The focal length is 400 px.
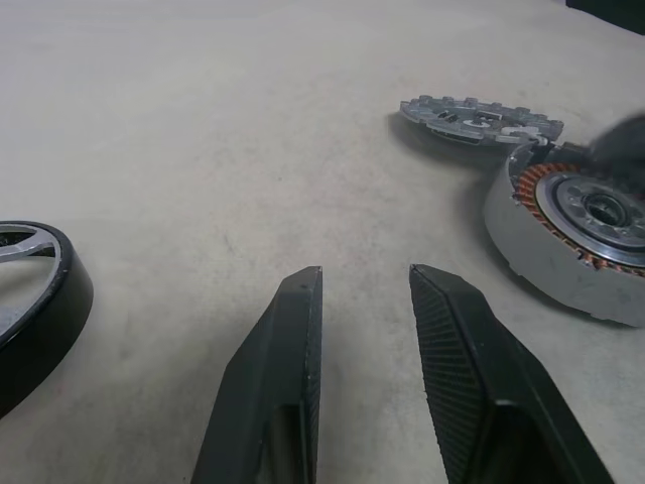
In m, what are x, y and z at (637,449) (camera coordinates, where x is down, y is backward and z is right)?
(0.065, -0.121, 0.098)

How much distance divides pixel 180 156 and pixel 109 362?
10.8cm

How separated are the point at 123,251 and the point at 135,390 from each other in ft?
0.186

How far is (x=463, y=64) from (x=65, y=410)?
0.351 metres

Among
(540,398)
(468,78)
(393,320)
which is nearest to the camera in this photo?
(540,398)

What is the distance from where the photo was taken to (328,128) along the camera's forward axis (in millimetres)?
229

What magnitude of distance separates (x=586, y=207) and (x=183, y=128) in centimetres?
19.7

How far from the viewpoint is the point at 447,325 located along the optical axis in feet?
0.248

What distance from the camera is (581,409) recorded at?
128mm

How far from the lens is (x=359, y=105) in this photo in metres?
0.253

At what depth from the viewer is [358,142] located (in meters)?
0.222

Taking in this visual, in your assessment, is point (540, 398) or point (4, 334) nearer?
point (540, 398)

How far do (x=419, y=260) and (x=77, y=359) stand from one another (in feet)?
0.419

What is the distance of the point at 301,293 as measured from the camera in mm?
92

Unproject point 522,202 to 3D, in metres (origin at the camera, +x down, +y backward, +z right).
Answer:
(-0.017, -0.167, 0.085)

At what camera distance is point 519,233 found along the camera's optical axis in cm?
15.8

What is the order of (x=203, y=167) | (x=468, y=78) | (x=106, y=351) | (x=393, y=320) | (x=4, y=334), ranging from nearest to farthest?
(x=4, y=334), (x=106, y=351), (x=393, y=320), (x=203, y=167), (x=468, y=78)

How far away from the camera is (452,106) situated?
245 mm

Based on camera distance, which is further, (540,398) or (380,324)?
(380,324)

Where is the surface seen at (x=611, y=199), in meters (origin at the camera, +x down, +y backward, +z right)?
(-0.019, -0.173, 0.128)

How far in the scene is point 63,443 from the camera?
10.3 cm

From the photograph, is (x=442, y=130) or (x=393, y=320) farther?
(x=442, y=130)

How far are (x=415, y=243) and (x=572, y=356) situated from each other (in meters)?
0.072
